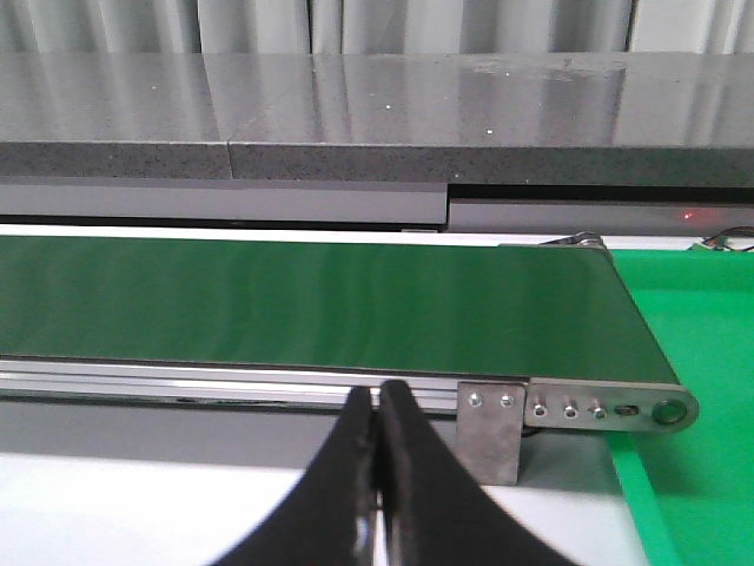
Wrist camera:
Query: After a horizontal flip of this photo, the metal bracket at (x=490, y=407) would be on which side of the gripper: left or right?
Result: Left
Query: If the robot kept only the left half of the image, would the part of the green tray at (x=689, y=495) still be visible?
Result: No
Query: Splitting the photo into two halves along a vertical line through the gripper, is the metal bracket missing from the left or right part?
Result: Left
